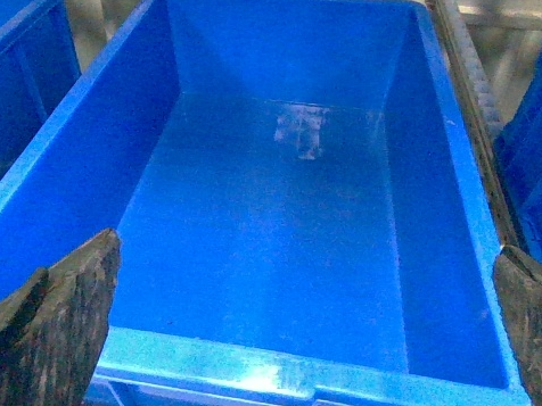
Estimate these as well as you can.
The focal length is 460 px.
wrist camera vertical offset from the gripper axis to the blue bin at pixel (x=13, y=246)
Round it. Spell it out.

Down: fifteen centimetres.

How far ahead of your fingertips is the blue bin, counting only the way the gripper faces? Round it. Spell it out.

Sixteen centimetres.

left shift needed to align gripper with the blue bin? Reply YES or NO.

YES.

